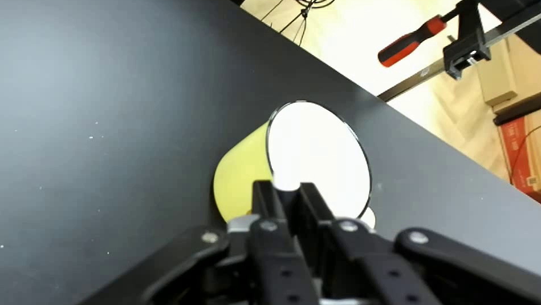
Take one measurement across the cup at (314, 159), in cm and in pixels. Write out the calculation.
Real size ≈ 11.6 cm
Opposite edges: (219, 162), (367, 158)
Apparent size = sqrt((367 - 219)^2 + (162 - 158)^2) = 148 px
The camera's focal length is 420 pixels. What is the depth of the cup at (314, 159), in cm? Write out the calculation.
Distance = focal length * real size / apparent size = 420 * 11.6 / 148 = 32.9 cm
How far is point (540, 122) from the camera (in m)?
2.17
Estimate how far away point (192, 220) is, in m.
0.32
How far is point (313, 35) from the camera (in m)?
1.72
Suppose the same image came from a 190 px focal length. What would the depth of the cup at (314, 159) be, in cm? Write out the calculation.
Distance = focal length * real size / apparent size = 190 * 11.6 / 148 = 14.9 cm
